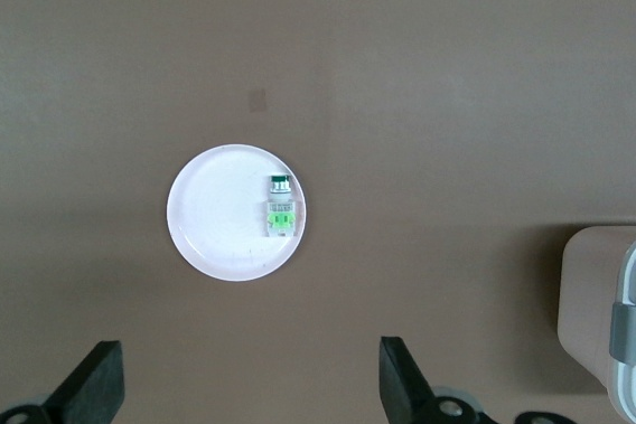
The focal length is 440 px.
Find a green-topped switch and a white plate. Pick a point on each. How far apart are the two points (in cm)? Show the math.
Green-topped switch: pixel (278, 206), depth ≈ 56.8 cm
White plate: pixel (213, 229), depth ≈ 59.4 cm
Offset across the image ≈ 9.5 cm
Depth offset = 59.4 - 56.8 = 2.6 cm
Distance = √(offset across the image² + depth offset²) = √(9.5² + 2.6²) = 9.8 cm
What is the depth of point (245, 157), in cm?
58.5
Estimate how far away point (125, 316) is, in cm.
60.2
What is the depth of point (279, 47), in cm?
57.5
